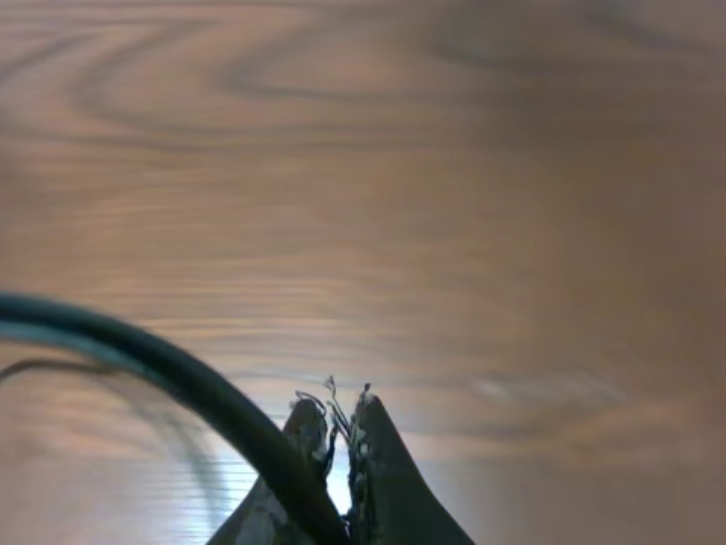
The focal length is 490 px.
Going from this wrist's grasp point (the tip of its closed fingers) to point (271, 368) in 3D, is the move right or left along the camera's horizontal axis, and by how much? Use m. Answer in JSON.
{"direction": "left", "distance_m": 0.052}

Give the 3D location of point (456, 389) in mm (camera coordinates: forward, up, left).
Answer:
(300, -71, -56)

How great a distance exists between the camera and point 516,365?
0.298 metres

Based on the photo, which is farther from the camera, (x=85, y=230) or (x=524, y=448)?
(x=85, y=230)

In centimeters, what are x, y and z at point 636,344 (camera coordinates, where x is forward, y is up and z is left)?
(29.3, -4.2, -15.8)

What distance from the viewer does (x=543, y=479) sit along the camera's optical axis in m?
0.295

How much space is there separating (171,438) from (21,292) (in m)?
0.146

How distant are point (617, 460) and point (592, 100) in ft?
0.694

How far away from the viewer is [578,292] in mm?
296

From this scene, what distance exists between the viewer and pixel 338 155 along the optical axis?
0.309m

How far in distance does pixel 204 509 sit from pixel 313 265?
0.172 metres

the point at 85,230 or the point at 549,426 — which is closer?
the point at 549,426

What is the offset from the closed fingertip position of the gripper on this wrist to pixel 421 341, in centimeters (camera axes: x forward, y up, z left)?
(20.7, -0.7, -4.1)

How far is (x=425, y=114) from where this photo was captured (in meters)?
0.306

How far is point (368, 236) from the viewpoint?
0.307 metres

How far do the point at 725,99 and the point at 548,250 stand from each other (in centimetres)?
13.1

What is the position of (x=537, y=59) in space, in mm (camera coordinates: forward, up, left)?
(302, 129, -105)

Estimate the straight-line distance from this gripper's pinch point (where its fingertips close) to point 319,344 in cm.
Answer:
21.3

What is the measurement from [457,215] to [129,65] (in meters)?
0.241

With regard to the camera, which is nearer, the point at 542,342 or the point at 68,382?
the point at 542,342

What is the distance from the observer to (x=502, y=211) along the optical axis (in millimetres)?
301

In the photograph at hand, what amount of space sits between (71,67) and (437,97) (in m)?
0.251

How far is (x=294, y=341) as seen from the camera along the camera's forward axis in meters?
0.308

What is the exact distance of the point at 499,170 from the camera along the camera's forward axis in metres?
0.302

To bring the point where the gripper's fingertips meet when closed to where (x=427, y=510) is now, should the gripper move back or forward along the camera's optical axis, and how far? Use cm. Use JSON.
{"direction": "back", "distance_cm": 3.7}
